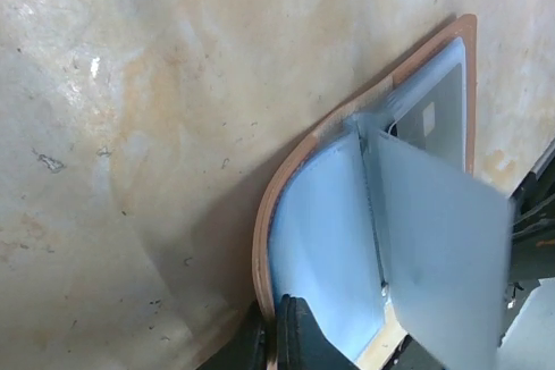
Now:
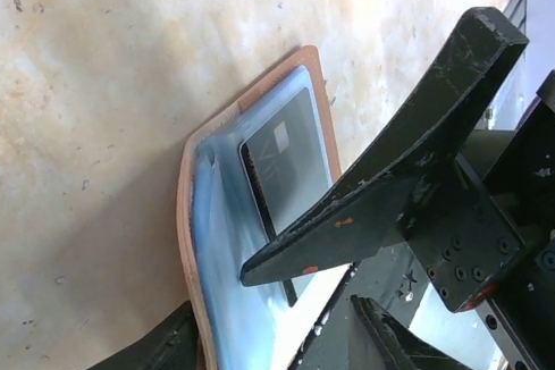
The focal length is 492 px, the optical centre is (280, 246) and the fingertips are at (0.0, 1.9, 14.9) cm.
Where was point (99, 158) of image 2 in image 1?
[242, 135]
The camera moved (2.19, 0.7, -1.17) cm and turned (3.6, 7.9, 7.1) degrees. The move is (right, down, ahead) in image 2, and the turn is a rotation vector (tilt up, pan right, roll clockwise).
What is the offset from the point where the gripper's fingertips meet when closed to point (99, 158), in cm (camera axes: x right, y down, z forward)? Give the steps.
Match in image 1: (242, 135)
Lens distortion: small
With the camera's turn undone = (242, 135) rotated by (-3.6, -7.9, -7.1) degrees = (162, 175)
Shift in x = 162 − 99 = 63 px
Pixels from centre = 162 − 280 = -118 px
Depth = (focal length × move right − pixels from centre × move ahead) ÷ shift = (492 × 2.19 − (-118) × (-1.17)) ÷ 63 = (1077.48 − 138.06) ÷ 63 = 939.42 ÷ 63 = 14.9 cm
Right of the camera = (x − centre x) × depth ÷ focal length = (99 − 280) × 14.9 ÷ 492 = -5.5 cm
Down from the camera = (y − centre y) × depth ÷ focal length = (158 − 246) × 14.9 ÷ 492 = -2.7 cm
From the fingertips = (right, down, depth) − fingertips = (-5.5, -2.7, 14.9) − (0.0, 1.9, 14.9) = (-5.5, -4.6, 0.0) cm
If I closed now, would that point be between the fingertips? no
